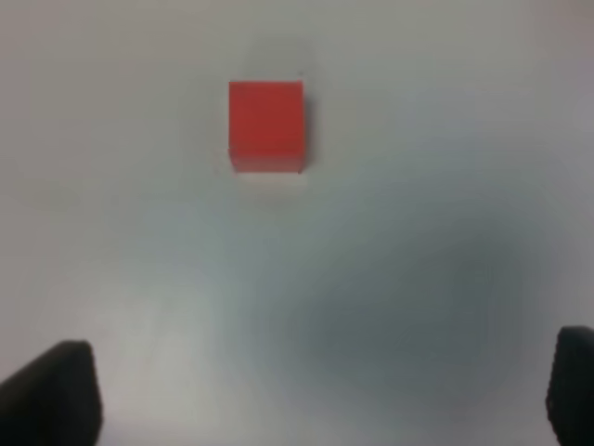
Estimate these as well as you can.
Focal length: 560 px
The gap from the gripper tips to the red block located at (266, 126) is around 17.0 centimeters.
